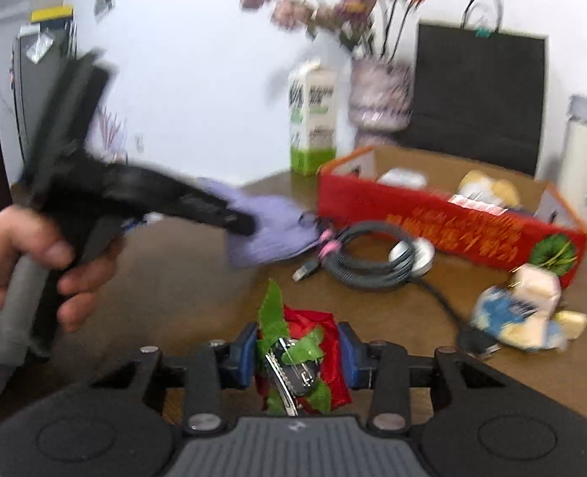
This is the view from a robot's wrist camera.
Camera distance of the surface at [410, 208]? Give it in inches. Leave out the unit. 12.7
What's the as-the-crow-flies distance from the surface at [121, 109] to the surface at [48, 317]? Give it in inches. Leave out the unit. 67.6
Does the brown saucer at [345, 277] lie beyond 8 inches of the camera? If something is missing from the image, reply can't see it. can't see it
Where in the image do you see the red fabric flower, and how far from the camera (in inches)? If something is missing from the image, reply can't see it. [318, 330], 4.9 inches
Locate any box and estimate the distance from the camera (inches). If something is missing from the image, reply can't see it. [423, 221], 12.6 inches
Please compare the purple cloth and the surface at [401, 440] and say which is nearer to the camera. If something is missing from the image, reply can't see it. surface at [401, 440]
